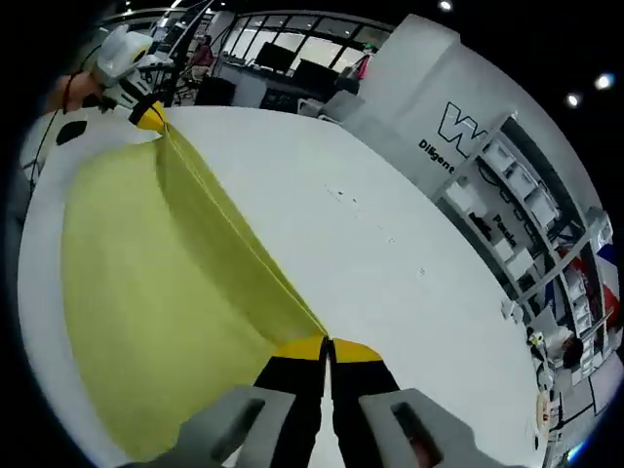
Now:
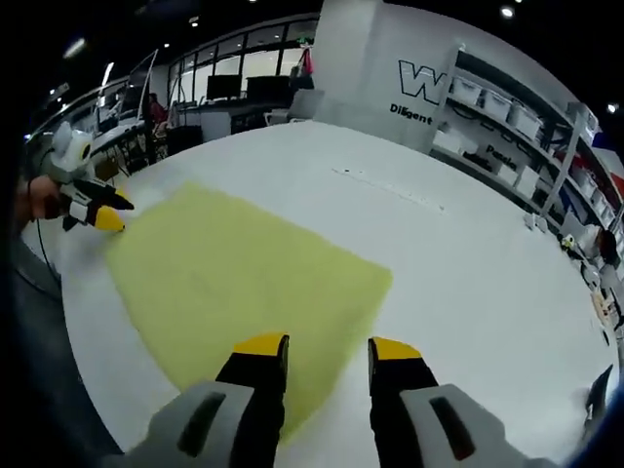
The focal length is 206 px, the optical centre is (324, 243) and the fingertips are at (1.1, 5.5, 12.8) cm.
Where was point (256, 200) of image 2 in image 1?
[232, 183]
